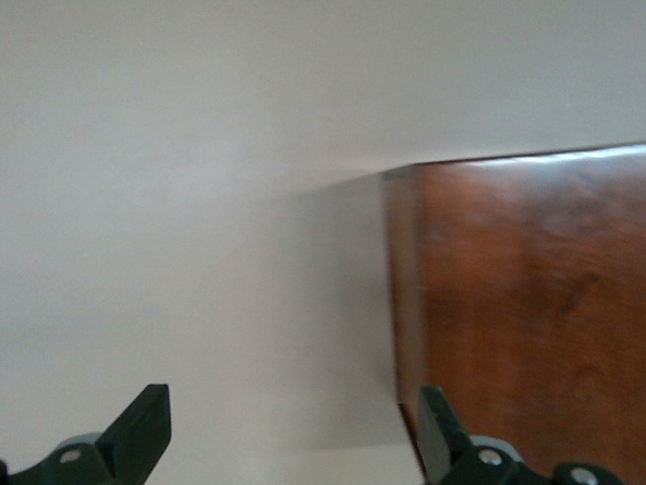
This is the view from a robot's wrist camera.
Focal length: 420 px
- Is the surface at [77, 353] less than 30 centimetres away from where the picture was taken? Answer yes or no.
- no
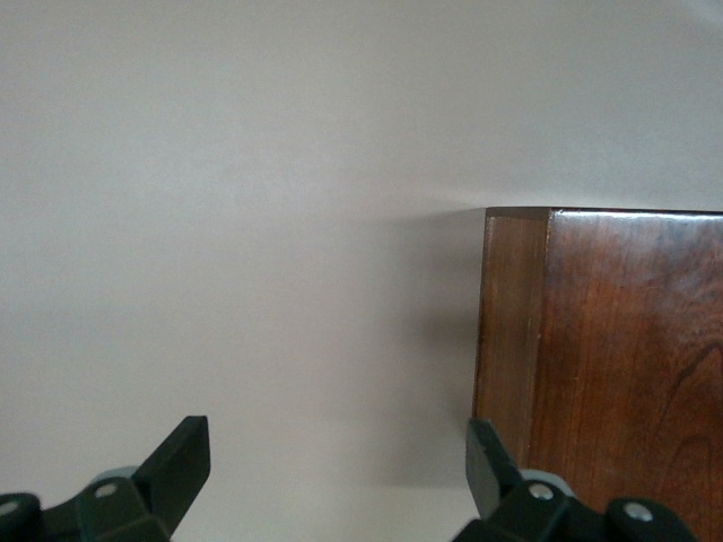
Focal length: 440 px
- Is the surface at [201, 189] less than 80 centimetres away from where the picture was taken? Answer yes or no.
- yes
